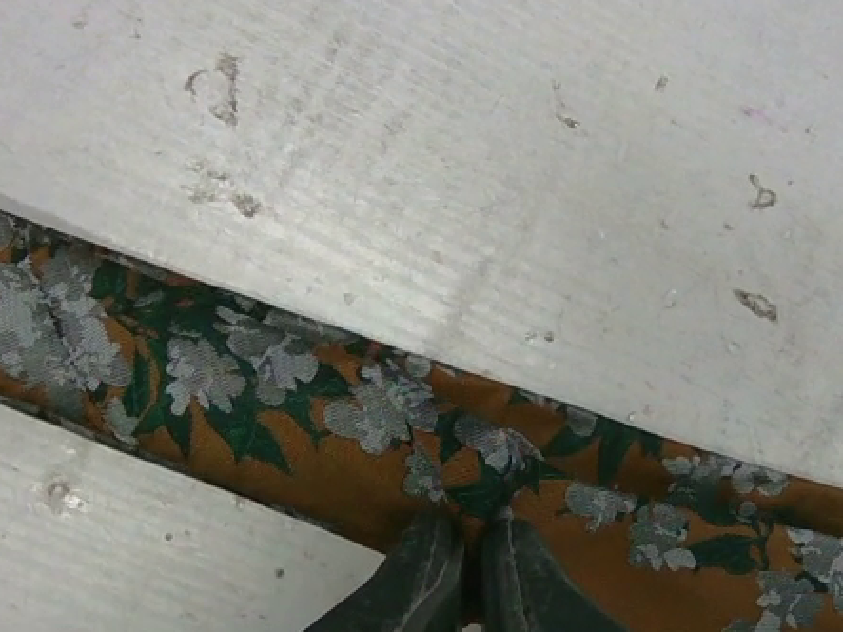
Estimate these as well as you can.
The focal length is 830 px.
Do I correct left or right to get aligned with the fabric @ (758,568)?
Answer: right
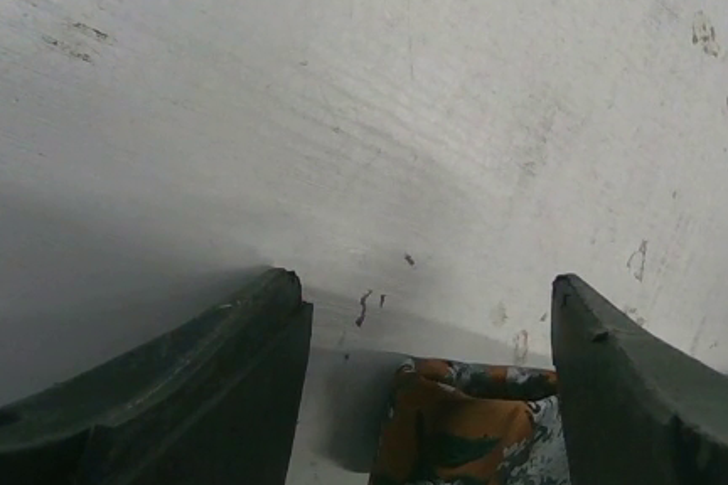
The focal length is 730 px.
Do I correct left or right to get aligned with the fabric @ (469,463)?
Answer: right
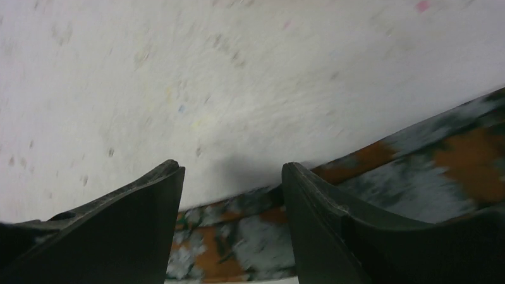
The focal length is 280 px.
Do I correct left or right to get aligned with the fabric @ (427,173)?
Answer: right
